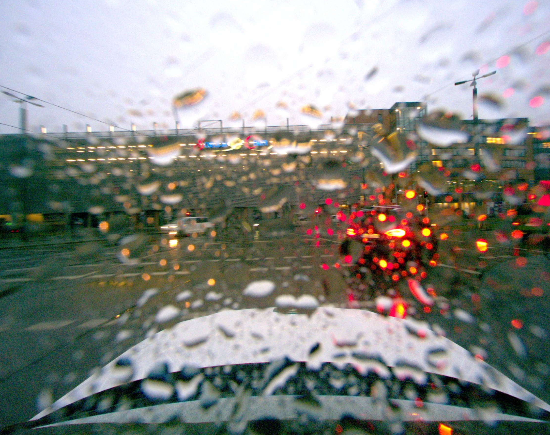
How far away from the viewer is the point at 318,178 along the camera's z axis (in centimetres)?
5587

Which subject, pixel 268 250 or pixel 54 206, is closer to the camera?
pixel 268 250

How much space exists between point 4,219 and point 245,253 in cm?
8578

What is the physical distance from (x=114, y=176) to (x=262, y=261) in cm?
6343

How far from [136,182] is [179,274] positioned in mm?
60215

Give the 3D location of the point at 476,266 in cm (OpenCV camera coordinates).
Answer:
(568, 137, 639)

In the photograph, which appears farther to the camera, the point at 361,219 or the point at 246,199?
the point at 246,199

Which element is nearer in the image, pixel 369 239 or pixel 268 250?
pixel 369 239

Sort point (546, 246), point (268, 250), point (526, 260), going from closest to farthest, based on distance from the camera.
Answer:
point (546, 246)
point (526, 260)
point (268, 250)

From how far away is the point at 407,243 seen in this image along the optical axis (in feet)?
19.8

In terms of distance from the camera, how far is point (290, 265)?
7.27 m

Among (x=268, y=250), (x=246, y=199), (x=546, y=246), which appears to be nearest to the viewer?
(x=546, y=246)

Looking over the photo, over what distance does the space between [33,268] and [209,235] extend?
17.7m

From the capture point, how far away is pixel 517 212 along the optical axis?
12395mm

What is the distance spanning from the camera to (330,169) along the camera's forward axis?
5567 cm

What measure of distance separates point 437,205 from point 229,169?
54212mm

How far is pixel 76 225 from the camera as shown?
2341 inches

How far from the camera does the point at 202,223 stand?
993 inches

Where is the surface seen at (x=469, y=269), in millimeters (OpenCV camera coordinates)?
(5220, 1387, 6103)

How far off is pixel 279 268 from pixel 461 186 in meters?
72.7

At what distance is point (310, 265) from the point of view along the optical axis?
715 centimetres

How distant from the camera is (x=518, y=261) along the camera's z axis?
680cm

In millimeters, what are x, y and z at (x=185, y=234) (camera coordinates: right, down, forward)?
(-8631, 1601, 23716)
